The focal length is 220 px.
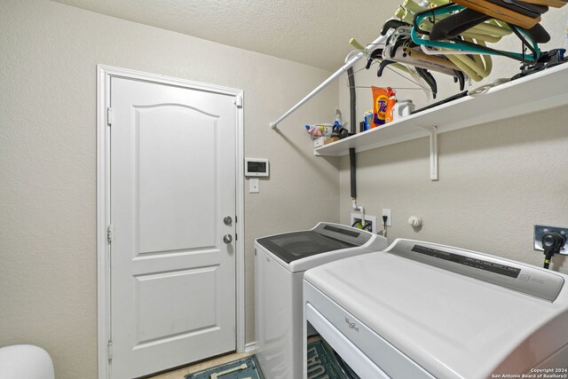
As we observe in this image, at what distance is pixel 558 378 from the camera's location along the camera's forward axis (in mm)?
569

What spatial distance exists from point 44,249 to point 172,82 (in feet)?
4.65

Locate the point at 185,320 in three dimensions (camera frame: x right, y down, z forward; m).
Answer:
(-0.76, 1.02, 1.70)

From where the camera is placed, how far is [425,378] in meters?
0.50

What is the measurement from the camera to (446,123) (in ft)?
4.19

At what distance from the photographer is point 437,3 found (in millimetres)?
652

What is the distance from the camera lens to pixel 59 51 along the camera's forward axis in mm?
1433

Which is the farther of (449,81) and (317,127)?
(317,127)

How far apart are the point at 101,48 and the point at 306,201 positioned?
77.2 inches

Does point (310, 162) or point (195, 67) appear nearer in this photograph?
point (195, 67)

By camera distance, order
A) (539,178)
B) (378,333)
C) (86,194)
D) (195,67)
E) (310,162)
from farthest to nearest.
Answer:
(310,162) > (195,67) > (86,194) > (539,178) > (378,333)

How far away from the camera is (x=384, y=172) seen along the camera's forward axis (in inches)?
68.1

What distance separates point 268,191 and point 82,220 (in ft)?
4.37

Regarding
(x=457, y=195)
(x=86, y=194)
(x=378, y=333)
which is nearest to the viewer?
(x=378, y=333)

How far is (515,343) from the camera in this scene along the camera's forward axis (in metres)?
0.50

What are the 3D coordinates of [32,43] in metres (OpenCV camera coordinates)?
(-1.59, -0.92, 1.38)

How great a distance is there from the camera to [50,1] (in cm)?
142

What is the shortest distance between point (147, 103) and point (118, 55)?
1.20ft

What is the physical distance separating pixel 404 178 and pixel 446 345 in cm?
124

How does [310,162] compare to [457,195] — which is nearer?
[457,195]

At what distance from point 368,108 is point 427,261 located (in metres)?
1.34

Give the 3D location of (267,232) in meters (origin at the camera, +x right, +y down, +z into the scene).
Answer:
(-0.15, 0.39, 1.98)

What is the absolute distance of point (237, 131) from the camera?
1.89 metres
